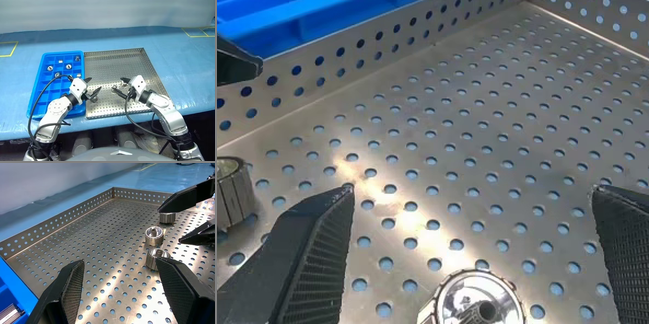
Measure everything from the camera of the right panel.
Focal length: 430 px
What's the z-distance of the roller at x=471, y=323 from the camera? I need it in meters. ~0.163 m
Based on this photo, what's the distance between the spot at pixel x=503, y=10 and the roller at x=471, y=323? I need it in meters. ~0.308 m
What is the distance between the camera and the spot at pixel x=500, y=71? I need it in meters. ~0.327 m
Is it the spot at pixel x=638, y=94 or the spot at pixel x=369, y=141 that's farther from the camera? The spot at pixel x=638, y=94
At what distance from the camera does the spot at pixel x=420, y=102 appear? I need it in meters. ~0.292 m
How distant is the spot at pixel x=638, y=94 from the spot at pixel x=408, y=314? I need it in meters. ~0.242 m
